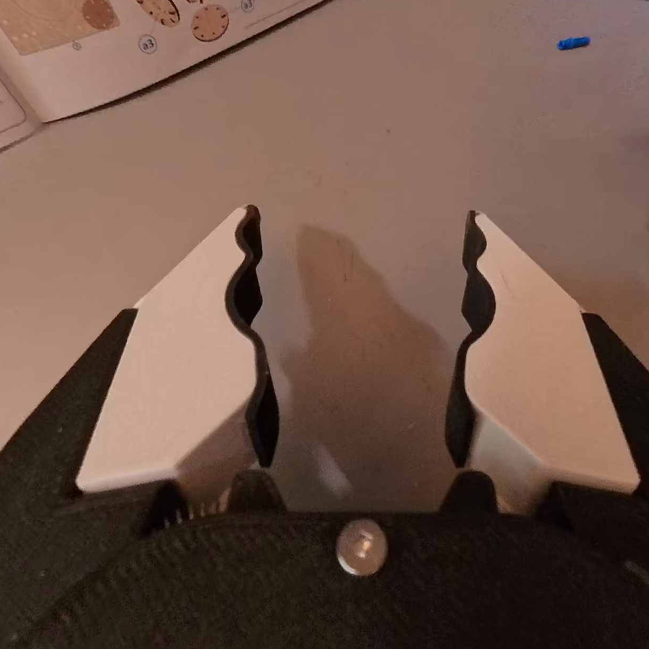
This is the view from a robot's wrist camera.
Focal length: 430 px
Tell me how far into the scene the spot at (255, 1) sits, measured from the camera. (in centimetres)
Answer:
19.0cm
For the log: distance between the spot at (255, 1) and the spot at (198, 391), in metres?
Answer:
0.203m
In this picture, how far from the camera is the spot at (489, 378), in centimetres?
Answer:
7.6cm
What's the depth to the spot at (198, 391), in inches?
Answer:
3.1in
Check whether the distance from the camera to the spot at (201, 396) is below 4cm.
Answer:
no
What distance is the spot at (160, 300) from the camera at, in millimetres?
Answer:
98mm
